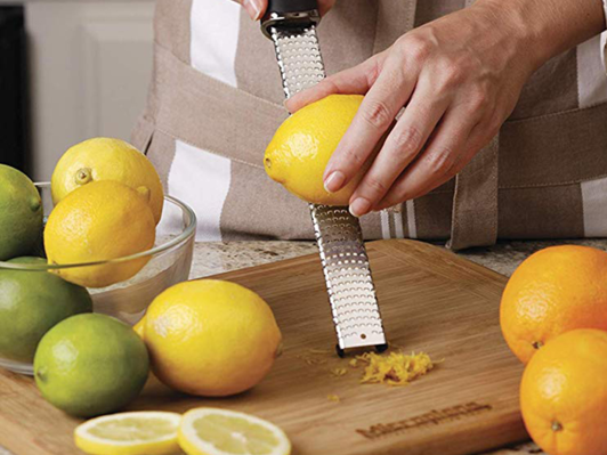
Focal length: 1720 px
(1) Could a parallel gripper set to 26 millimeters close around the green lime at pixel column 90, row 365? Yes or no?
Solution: no
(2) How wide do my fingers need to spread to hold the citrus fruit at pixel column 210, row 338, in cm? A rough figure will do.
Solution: 7 centimeters
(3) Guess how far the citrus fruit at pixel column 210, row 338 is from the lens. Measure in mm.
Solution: 987 millimeters
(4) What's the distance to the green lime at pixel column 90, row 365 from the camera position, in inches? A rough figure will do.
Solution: 38 inches
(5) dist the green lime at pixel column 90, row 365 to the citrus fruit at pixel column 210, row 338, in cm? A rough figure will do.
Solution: 7 centimeters
